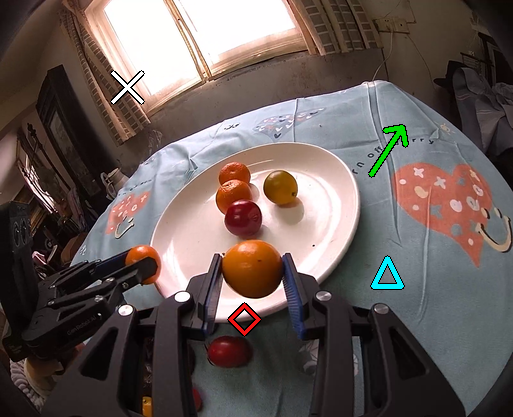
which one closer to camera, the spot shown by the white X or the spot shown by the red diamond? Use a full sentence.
For the spot shown by the white X versus the spot shown by the red diamond, closer to the camera is the spot shown by the red diamond.
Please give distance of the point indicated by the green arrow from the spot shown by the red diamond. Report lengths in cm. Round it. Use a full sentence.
The point indicated by the green arrow and the spot shown by the red diamond are 33 cm apart.
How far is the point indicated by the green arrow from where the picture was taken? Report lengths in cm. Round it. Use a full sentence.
The point indicated by the green arrow has a depth from the camera of 22 cm.
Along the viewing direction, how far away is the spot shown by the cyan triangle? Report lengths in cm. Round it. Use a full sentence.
The range from the camera to the spot shown by the cyan triangle is 12 cm.
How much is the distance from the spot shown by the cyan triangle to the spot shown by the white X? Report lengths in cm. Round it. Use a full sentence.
Measured in 3D, the distance from the spot shown by the cyan triangle to the spot shown by the white X is 138 cm.
